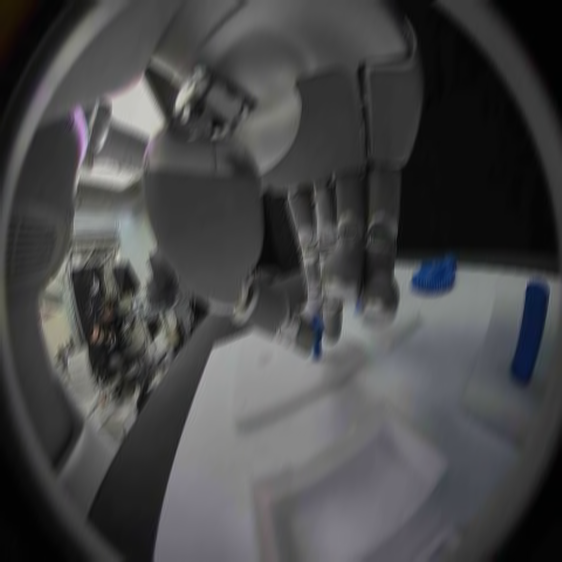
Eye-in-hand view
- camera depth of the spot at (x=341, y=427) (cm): 7
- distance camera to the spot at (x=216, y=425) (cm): 9
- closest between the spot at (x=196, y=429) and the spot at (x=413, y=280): spot at (x=196, y=429)
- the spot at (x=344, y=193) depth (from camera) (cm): 8
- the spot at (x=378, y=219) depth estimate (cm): 7
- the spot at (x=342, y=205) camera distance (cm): 8
